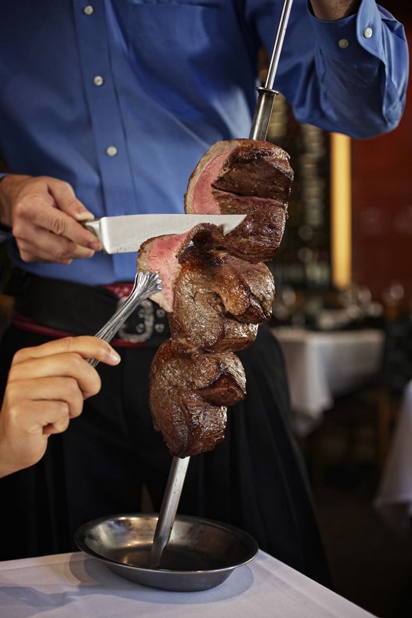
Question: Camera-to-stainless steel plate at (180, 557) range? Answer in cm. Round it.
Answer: 110

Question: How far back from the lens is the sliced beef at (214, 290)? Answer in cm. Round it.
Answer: 105

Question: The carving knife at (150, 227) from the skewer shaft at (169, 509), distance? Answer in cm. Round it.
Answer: 29

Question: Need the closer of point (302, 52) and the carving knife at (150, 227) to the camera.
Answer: carving knife at (150, 227)

